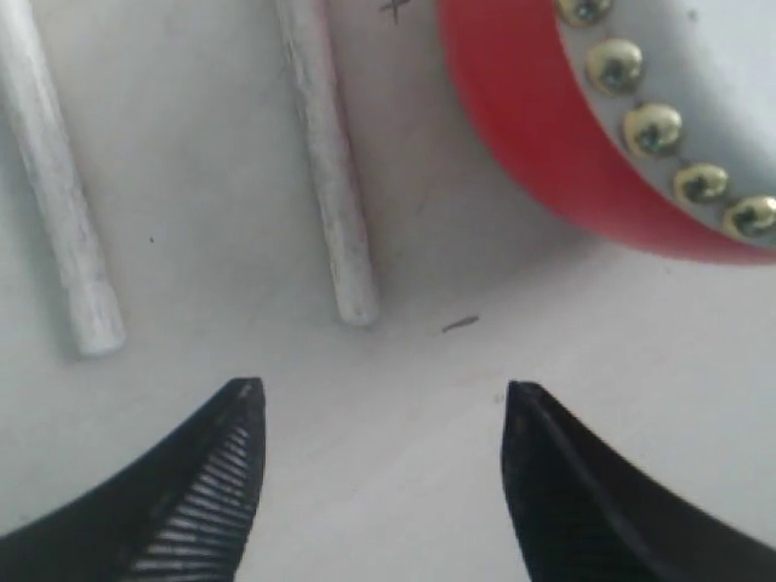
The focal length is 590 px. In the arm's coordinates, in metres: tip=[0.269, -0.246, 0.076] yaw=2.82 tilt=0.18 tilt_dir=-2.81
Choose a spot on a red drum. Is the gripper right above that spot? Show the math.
Red drum: at (523, 133)
Going straight down, the gripper lands at: (353, 296)
Gap right in the image ≈ 0.033 m
Gap up in the image ≈ 0.056 m
Image right, in the arm's axes = (cos(yaw), sin(yaw)) = (cos(2.82), sin(2.82)) = (-0.949, 0.316)
Image up, in the arm's axes = (-sin(yaw), cos(yaw)) = (-0.316, -0.949)
Move = gap right * image right + gap up * image up = 0.033 * (-0.949, 0.316) + 0.056 * (-0.316, -0.949) = (-0.049, -0.043) m
Goal = tip + move = (0.269, -0.246) + (-0.049, -0.043) = (0.220, -0.289) m
Distance to move = sqrt((-0.049)^2 + (-0.043)^2) = 0.065 m
Lined up (within 0.02 m)? 0.065 >= 0.02, so no
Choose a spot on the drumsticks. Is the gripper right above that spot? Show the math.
Drumsticks: at (334, 170)
Going straight down, the gripper lands at: (353, 296)
Gap right in the image ≈ -0.006 m
Gap up in the image ≈ 0.042 m
Image right, in the arm's axes = (cos(yaw), sin(yaw)) = (cos(2.82), sin(2.82)) = (-0.949, 0.316)
Image up, in the arm's axes = (-sin(yaw), cos(yaw)) = (-0.316, -0.949)
Move = gap right * image right + gap up * image up = -0.006 * (-0.949, 0.316) + 0.042 * (-0.316, -0.949) = (-0.008, -0.042) m
Goal = tip + move = (0.269, -0.246) + (-0.008, -0.042) = (0.261, -0.288) m
Distance to move = sqrt((-0.008)^2 + (-0.042)^2) = 0.043 m
Lined up (within 0.02 m)? 0.043 >= 0.02, so no
